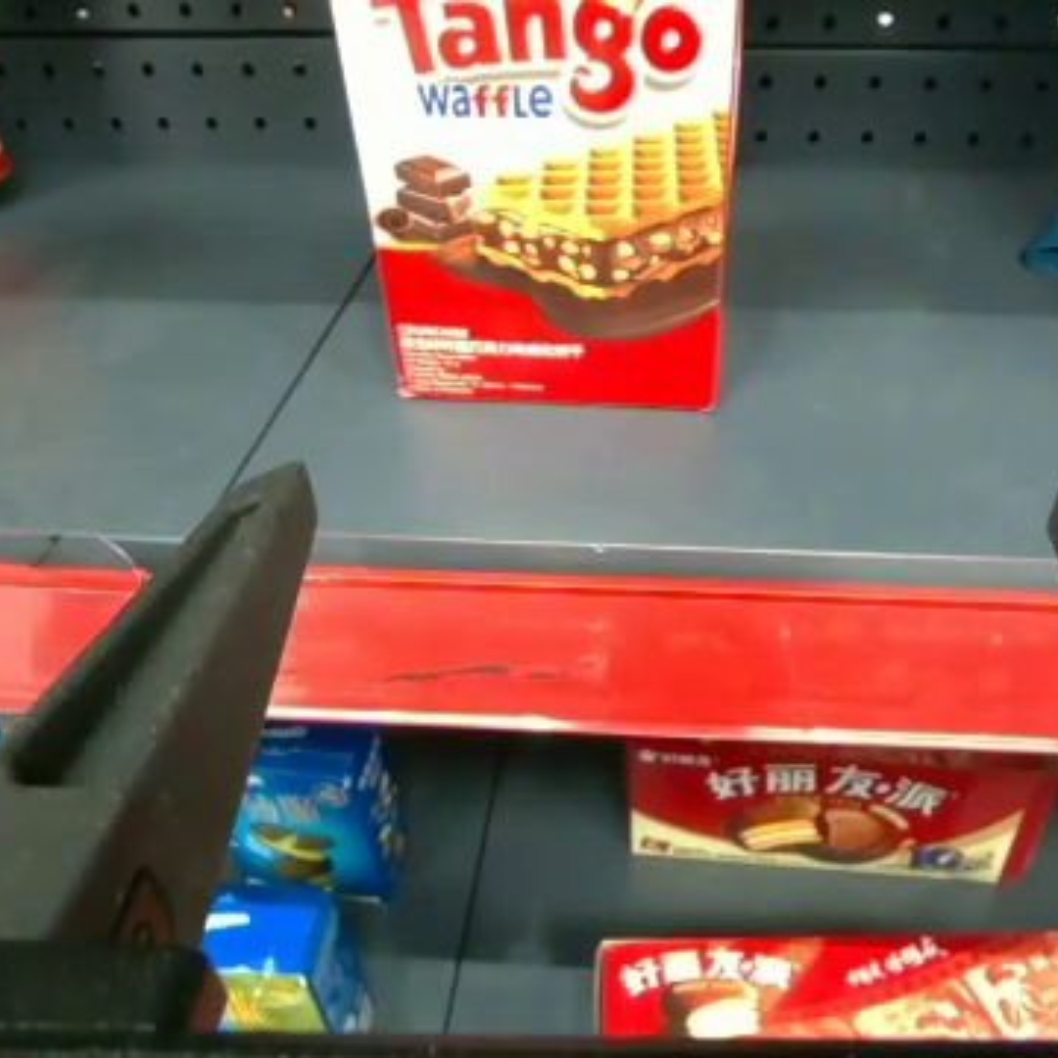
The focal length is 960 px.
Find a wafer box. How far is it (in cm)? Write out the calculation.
Pixel: (545, 107)
Endpoints: (368, 204), (727, 204)
Apparent span = 727 − 368 = 359 px
Real span ≈ 10.3 cm
Depth = focal length × real span / apparent span = 960 × 10.3 / 359 = 27.5 cm
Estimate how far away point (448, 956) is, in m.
0.594
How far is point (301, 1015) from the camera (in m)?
0.467
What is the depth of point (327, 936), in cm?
49.1
